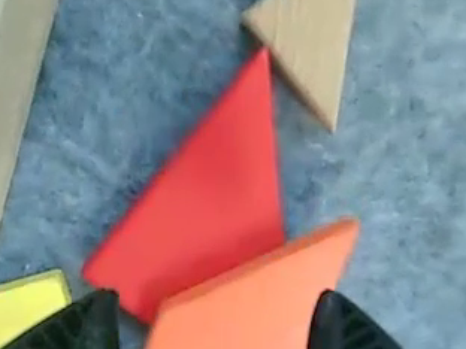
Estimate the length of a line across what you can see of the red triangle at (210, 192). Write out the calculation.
Physical size ≈ 3.3 cm
Opposite edges: (170, 160), (278, 247)
Apparent size = √((278 − 170)² + (247 − 160)²) = 139 px
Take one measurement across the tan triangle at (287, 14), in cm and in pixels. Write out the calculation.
Physical size ≈ 2.4 cm
Opposite edges: (248, 8), (351, 25)
Apparent size = √((351 − 248)² + (25 − 8)²) = 104 px
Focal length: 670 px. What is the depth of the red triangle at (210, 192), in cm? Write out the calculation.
Distance from the camera = focal length × physical size ÷ apparent size = 670 × 3.3 ÷ 139 = 15.9 cm
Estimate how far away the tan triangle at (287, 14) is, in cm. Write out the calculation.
Distance from the camera = focal length × physical size ÷ apparent size = 670 × 2.4 ÷ 104 = 15.5 cm
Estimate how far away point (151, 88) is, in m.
0.163
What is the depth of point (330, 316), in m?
0.113
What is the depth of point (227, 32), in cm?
16.1
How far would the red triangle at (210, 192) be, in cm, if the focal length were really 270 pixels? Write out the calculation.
Distance from the camera = focal length × physical size ÷ apparent size = 270 × 3.3 ÷ 139 = 6.4 cm
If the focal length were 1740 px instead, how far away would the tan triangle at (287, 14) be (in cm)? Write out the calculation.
Distance from the camera = focal length × physical size ÷ apparent size = 1740 × 2.4 ÷ 104 = 40.2 cm
